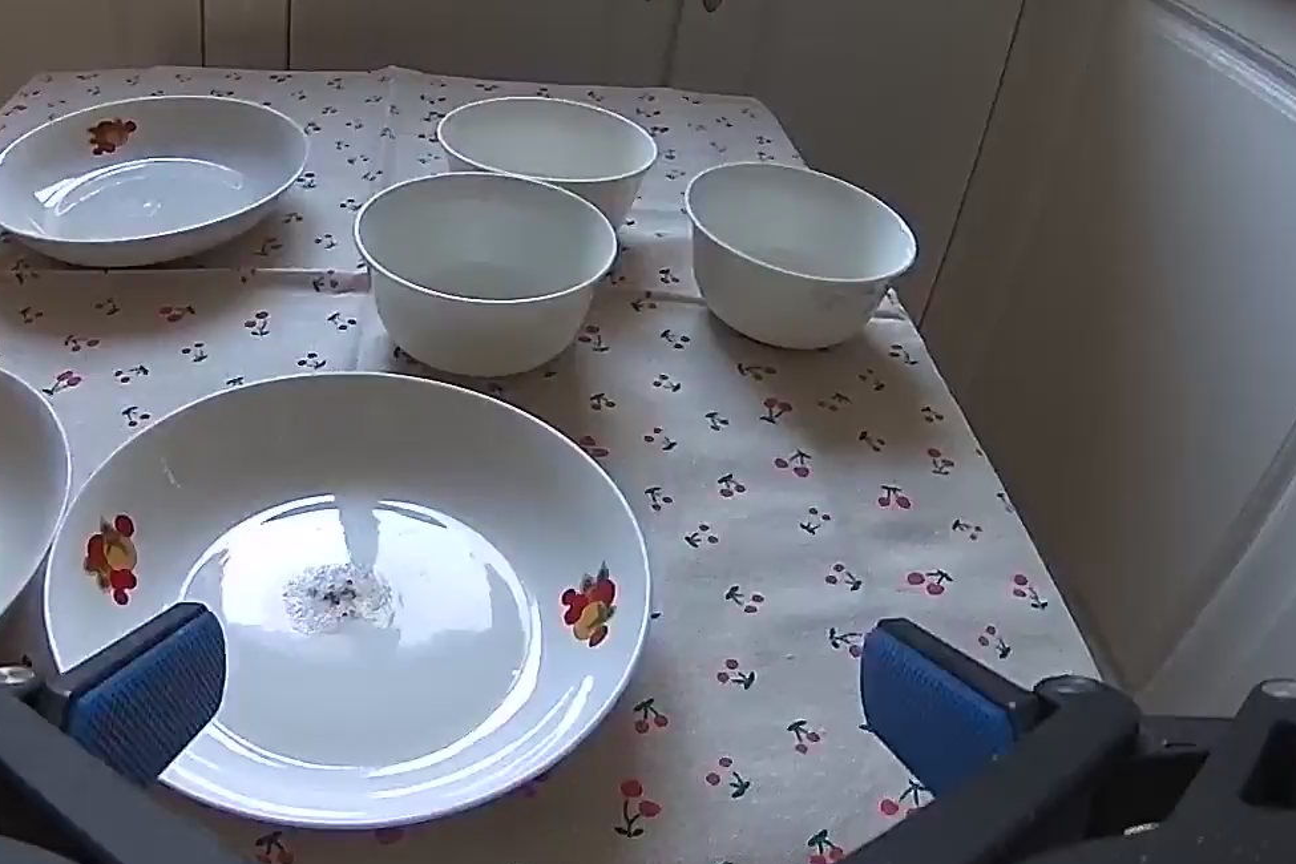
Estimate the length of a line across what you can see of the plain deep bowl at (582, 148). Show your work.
True size ≈ 10.8 cm
Opposite edges: (451, 112), (643, 179)
Size in the image = √((643 − 451)² + (179 − 112)²) = 203 px
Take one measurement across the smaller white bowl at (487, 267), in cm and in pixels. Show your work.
True size ≈ 9.8 cm
Opposite edges: (370, 267), (597, 282)
Size in the image = √((597 − 370)² + (282 − 267)²) = 227 px
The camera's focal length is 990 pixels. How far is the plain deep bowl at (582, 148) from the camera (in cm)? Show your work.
Depth = focal length × true size / size in the image = 990 × 10.8 / 203 = 52.7 cm
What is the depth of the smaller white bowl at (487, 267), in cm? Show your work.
Depth = focal length × true size / size in the image = 990 × 9.8 / 227 = 42.7 cm
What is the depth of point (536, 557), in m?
0.32
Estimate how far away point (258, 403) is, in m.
0.34
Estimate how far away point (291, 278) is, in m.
0.46
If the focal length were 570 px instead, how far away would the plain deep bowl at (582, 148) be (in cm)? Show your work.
Depth = focal length × true size / size in the image = 570 × 10.8 / 203 = 30.3 cm
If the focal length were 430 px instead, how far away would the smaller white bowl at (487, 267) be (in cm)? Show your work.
Depth = focal length × true size / size in the image = 430 × 9.8 / 227 = 18.6 cm
